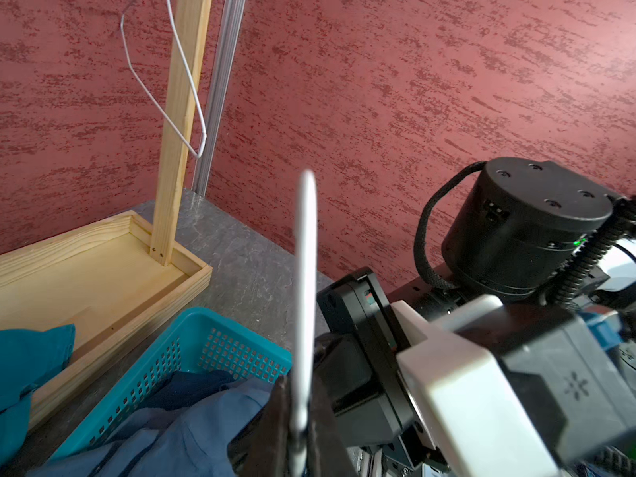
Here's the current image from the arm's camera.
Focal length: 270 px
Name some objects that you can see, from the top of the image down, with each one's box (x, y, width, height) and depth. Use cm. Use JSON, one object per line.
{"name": "turquoise plastic basket", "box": [50, 307, 241, 153], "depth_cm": 43.5}
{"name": "blue cloth garment", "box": [141, 370, 93, 40], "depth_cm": 37.0}
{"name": "blue cloth garment", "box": [27, 378, 245, 99], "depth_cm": 25.1}

